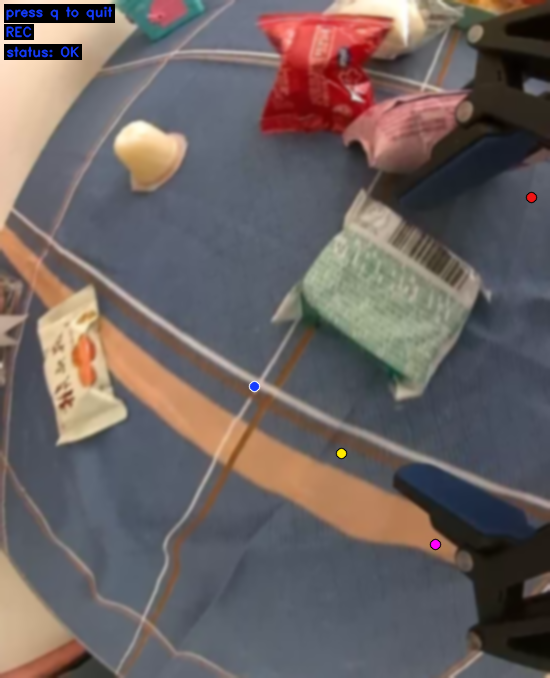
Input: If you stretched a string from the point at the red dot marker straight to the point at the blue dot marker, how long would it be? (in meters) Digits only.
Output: 0.170
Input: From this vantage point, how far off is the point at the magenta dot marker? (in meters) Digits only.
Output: 0.113
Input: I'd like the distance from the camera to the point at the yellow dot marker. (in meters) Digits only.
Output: 0.131
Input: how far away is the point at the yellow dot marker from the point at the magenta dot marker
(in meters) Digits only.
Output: 0.066
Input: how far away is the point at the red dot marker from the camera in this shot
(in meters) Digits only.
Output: 0.111
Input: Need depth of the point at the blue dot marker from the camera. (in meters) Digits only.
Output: 0.147
